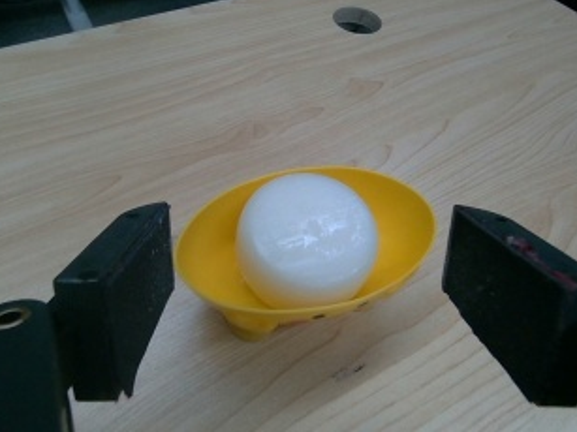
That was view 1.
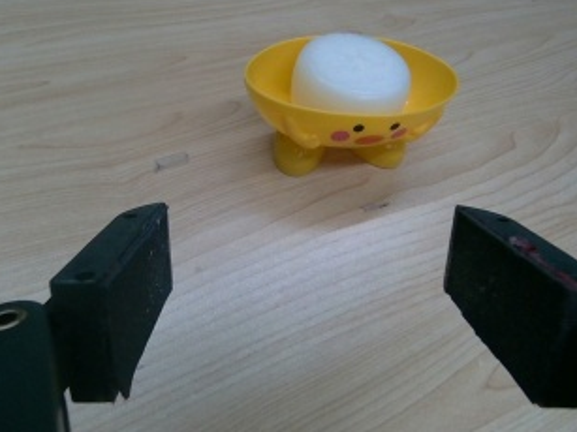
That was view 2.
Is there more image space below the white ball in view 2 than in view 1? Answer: Yes.
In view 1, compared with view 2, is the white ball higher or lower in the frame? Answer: Lower.
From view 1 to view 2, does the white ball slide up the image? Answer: Yes.
